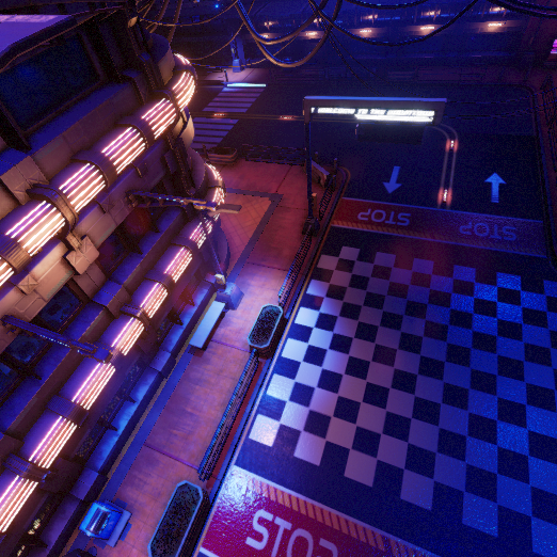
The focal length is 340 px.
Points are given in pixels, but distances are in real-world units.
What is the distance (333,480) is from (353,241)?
38.9 ft

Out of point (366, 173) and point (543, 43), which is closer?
point (366, 173)

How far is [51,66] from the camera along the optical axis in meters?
8.36

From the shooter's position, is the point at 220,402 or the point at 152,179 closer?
the point at 152,179

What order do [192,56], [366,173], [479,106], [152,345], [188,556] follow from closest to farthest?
[188,556] → [152,345] → [366,173] → [479,106] → [192,56]

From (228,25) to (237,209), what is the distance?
3316 centimetres

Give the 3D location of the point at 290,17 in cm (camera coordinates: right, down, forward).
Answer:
(105, -2466, 3314)

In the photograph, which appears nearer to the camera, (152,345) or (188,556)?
(188,556)

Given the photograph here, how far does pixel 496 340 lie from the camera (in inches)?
575

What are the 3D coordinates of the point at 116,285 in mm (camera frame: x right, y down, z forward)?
(-5366, 239, 10960)

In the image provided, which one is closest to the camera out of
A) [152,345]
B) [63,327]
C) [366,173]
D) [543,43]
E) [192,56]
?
[63,327]

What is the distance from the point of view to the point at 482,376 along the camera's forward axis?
1371 cm

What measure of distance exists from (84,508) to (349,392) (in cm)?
1056

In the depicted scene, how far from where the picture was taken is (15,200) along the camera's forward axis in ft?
24.3

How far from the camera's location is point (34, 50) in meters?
7.75

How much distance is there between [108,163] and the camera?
28.1 feet

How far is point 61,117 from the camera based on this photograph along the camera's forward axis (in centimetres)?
853

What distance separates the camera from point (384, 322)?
1566 centimetres

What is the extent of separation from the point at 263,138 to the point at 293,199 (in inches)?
350

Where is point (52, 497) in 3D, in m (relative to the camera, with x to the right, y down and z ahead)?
(-7.66, 7.44, 10.90)

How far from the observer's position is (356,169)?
23590 millimetres

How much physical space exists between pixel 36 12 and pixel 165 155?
6583mm

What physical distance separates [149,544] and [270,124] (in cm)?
2872
